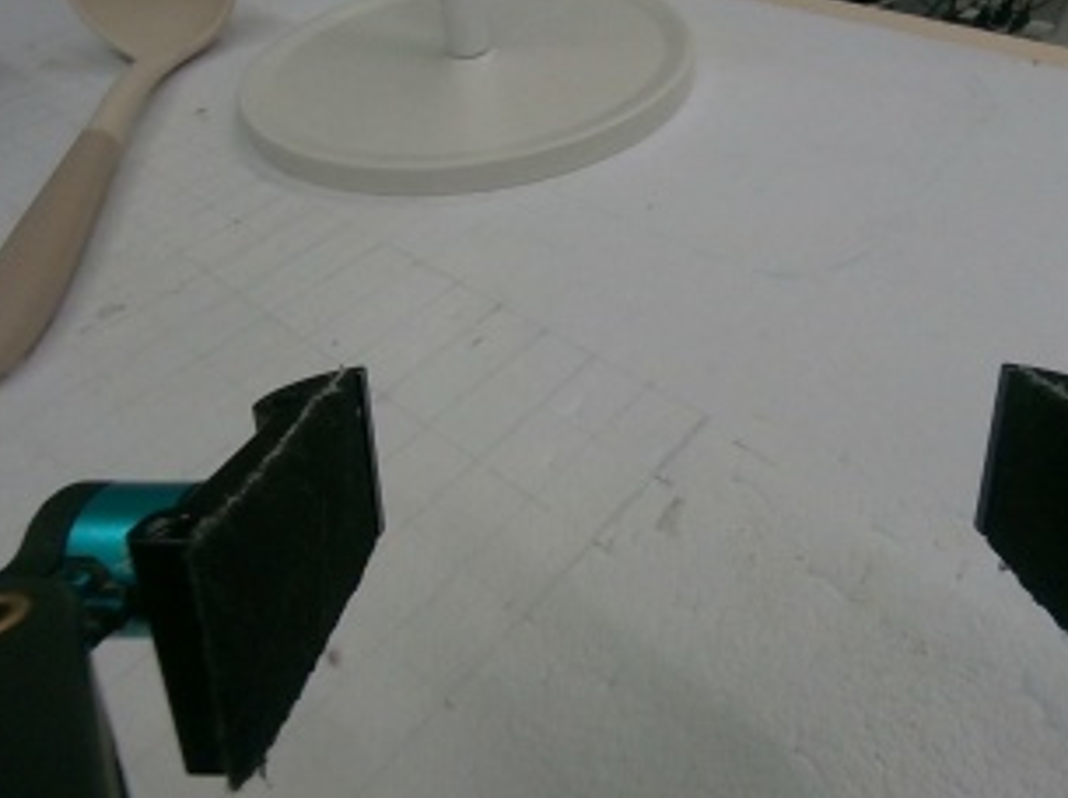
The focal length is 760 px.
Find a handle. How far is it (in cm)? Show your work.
Position in the image: (22, 281)
Edges: (9, 240), (71, 272)
Apparent size = sqrt((71 - 9)**2 + (272 - 240)**2) = 70 px
Real size ~ 2.3 cm
Depth = focal length * real size / apparent size = 760 * 2.3 / 70 = 25.0 cm
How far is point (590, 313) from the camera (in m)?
0.235
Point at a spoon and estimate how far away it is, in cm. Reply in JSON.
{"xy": [152, 1], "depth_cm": 40.0}
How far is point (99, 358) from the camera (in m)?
0.234
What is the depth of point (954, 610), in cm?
16.0
